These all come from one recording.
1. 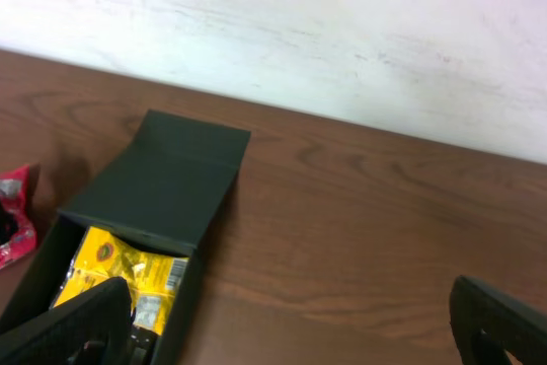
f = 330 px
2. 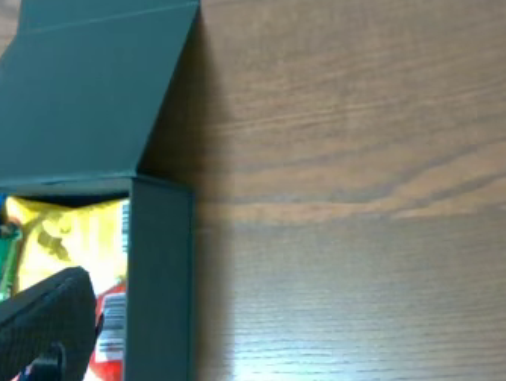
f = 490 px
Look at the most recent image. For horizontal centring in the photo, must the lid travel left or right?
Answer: Right.
